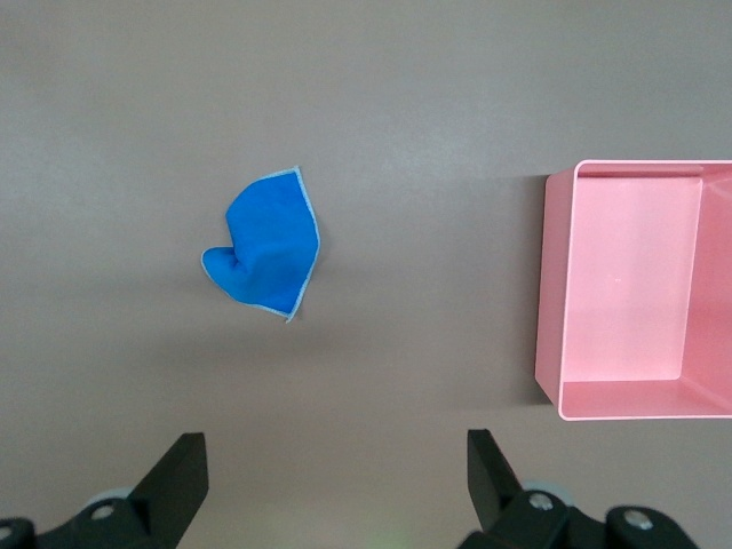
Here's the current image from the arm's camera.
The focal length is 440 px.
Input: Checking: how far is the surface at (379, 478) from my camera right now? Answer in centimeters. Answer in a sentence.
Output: The distance between the lens and the surface at (379, 478) is 67.4 centimetres.
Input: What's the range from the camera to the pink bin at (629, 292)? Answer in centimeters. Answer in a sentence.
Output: Seen from the camera, the pink bin at (629, 292) lies at a depth of 63.7 centimetres.
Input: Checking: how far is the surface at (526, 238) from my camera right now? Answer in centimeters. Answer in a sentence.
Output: The picture puts the surface at (526, 238) at a depth of 62.2 centimetres.
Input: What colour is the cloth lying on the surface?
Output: The cloth is blue, with a lighter blue edge.
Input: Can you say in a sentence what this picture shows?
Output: It shows a small piece of fabric and an open, empty container on a plain grey surface, with dark gripper parts at the bottom edge.
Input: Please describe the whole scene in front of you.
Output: I'm looking at a smooth grey surface with a folded cloth left of centre. An empty rectangular bin sits at the right, partly cut off by the edge of the picture. Two black gripper parts reach in from the bottom corners.
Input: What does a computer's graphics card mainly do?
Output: It mainly produces the images that are shown on the screen.
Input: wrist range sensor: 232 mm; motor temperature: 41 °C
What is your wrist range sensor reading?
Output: My wrist range sensor reads 232 mm.
